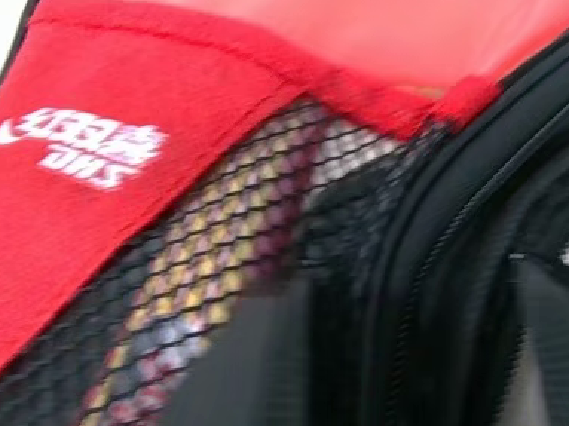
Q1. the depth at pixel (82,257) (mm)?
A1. 109

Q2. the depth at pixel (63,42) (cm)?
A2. 14.2

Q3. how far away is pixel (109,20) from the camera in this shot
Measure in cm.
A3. 14.2

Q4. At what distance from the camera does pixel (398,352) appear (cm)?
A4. 8.6

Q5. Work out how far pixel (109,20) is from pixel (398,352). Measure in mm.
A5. 104

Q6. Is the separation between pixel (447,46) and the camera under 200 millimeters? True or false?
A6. True.

